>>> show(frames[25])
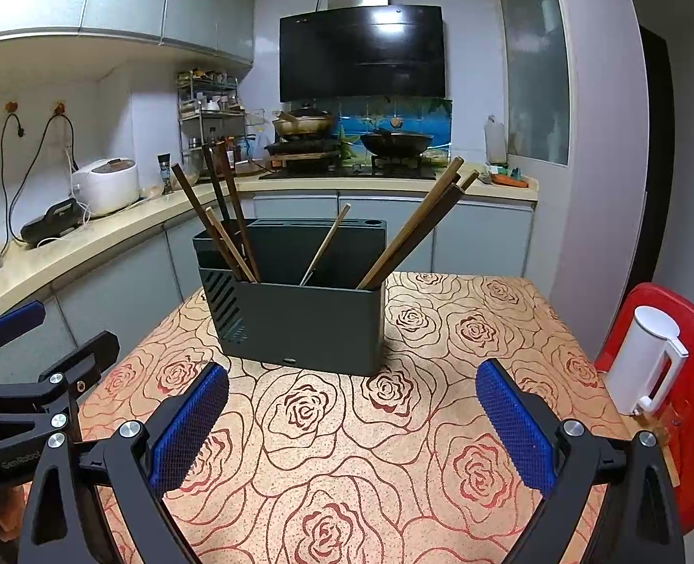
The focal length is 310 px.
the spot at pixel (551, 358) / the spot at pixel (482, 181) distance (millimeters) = 939
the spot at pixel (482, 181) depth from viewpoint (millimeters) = 1092
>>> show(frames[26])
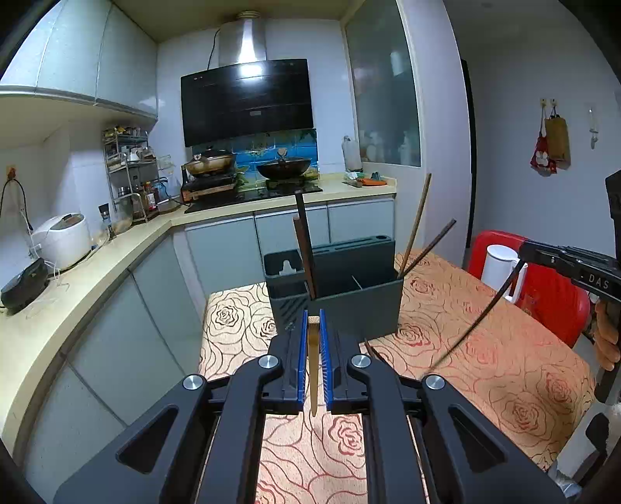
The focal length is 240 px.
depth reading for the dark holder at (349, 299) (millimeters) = 344
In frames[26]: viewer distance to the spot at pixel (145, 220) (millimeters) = 1072
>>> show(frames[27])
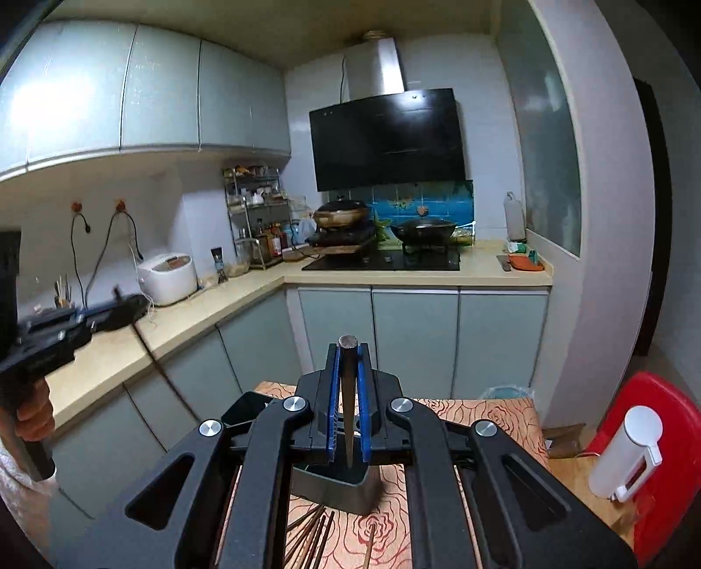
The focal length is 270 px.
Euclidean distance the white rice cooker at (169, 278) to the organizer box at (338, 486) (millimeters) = 1078
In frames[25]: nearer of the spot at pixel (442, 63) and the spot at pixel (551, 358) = spot at pixel (551, 358)
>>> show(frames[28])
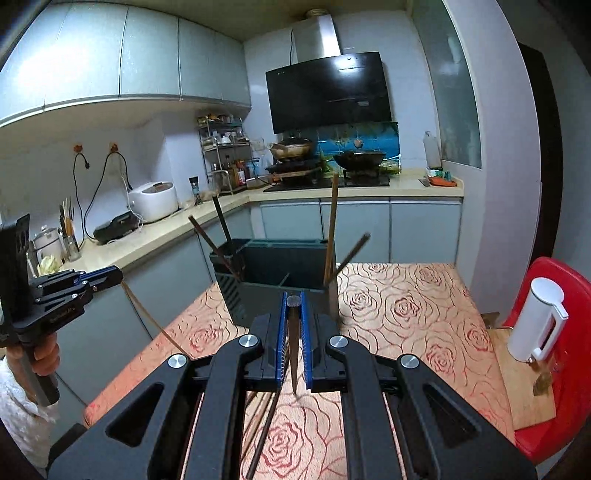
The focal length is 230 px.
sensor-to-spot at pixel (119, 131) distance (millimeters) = 1026
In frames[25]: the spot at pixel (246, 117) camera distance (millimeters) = 1575
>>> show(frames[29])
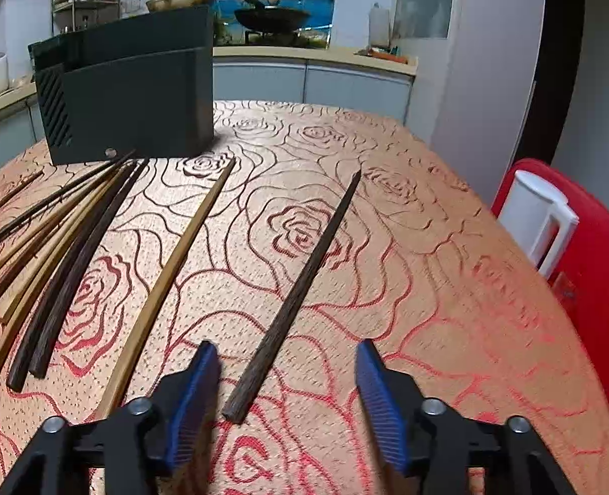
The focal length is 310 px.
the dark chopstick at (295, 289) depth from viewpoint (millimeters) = 159
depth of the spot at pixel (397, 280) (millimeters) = 176
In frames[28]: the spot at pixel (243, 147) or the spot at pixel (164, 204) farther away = spot at pixel (243, 147)
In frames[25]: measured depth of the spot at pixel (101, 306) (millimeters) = 611
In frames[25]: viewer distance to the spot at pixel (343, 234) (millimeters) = 317
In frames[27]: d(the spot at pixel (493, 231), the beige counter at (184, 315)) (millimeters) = 1575
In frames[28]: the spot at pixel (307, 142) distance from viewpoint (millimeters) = 1333
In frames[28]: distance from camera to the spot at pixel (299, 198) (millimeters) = 1223
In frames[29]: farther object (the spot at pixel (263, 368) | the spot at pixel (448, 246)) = spot at pixel (448, 246)
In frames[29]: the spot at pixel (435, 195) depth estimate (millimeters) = 281
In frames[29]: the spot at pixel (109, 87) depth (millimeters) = 236
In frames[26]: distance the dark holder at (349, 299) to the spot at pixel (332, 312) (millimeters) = 33
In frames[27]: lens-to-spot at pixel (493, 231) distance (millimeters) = 1350
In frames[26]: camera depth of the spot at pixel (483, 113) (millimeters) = 1517
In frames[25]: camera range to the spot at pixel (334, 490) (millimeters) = 216
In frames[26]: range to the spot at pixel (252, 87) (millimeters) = 1208
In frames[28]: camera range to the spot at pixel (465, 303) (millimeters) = 364
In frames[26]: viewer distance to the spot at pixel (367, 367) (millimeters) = 70
